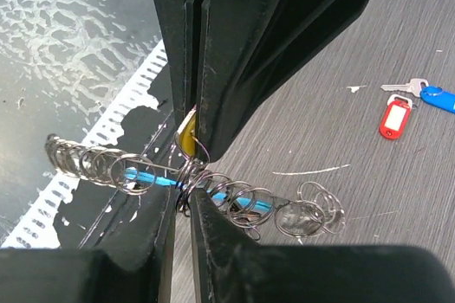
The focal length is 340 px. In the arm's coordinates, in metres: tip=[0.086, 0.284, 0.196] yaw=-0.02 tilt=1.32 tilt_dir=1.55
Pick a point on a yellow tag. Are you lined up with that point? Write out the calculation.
Yellow tag: pixel (185, 135)
Where the gripper would land, going straight down: (184, 259)
Gap right in the picture: about 0.001 m
Gap up in the picture: about 0.009 m
Picture right, in the arm's axes = (cos(yaw), sin(yaw)) = (cos(-0.02), sin(-0.02)) = (1.000, -0.020)
Picture up, in the arm's axes = (-sin(yaw), cos(yaw)) = (0.020, 1.000)
Move = gap right * picture right + gap up * picture up = 0.001 * (1.000, -0.020) + 0.009 * (0.020, 1.000) = (0.001, 0.009) m
Target = tip + move = (0.086, 0.284) + (0.001, 0.009) = (0.087, 0.293) m
Length of the move = sqrt(0.001^2 + 0.009^2) = 0.009 m
Lined up (within 0.02 m)? 0.009 < 0.02, so yes
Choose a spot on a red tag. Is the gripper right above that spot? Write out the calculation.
Red tag: pixel (392, 118)
Where the gripper would land, going straight down: (184, 259)
Gap right in the picture: about 0.222 m
Gap up in the picture: about 0.143 m
Picture right, in the arm's axes = (cos(yaw), sin(yaw)) = (cos(-0.02), sin(-0.02)) = (1.000, -0.020)
Picture up, in the arm's axes = (-sin(yaw), cos(yaw)) = (0.020, 1.000)
Move = gap right * picture right + gap up * picture up = 0.222 * (1.000, -0.020) + 0.143 * (0.020, 1.000) = (0.225, 0.139) m
Target = tip + move = (0.086, 0.284) + (0.225, 0.139) = (0.311, 0.423) m
Length of the move = sqrt(0.225^2 + 0.139^2) = 0.264 m
Lined up (within 0.02 m)? 0.264 >= 0.02, so no
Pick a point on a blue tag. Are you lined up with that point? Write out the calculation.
Blue tag: pixel (443, 99)
Where the gripper would land, going straight down: (184, 259)
Gap right in the picture: about 0.284 m
Gap up in the picture: about 0.166 m
Picture right, in the arm's axes = (cos(yaw), sin(yaw)) = (cos(-0.02), sin(-0.02)) = (1.000, -0.020)
Picture up, in the arm's axes = (-sin(yaw), cos(yaw)) = (0.020, 1.000)
Move = gap right * picture right + gap up * picture up = 0.284 * (1.000, -0.020) + 0.166 * (0.020, 1.000) = (0.287, 0.160) m
Target = tip + move = (0.086, 0.284) + (0.287, 0.160) = (0.373, 0.444) m
Length of the move = sqrt(0.287^2 + 0.160^2) = 0.329 m
Lined up (within 0.02 m)? 0.329 >= 0.02, so no
